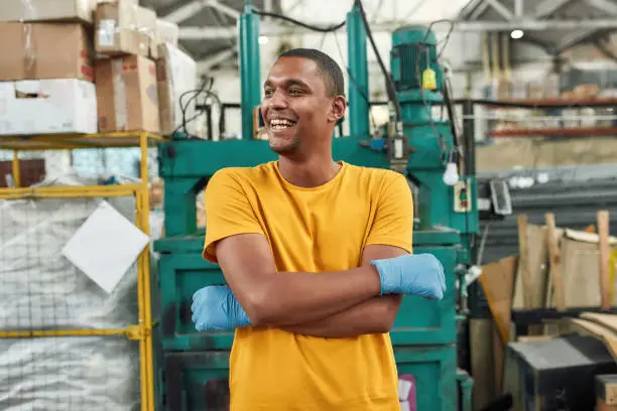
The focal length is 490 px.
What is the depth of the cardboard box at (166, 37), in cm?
278.7
